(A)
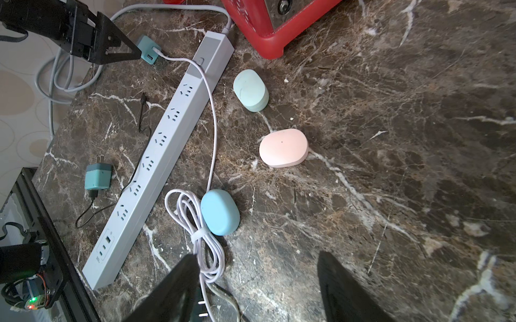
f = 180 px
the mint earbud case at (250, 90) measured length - 62 millimeters.
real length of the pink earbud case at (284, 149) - 59 millimeters.
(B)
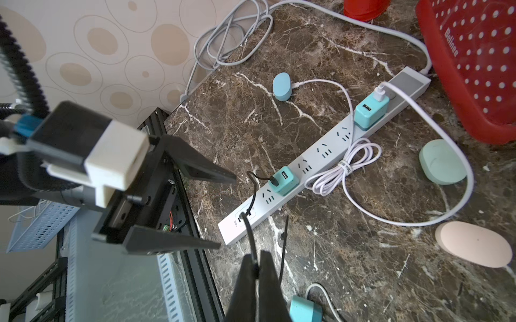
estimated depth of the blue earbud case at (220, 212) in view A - 227 millimeters.
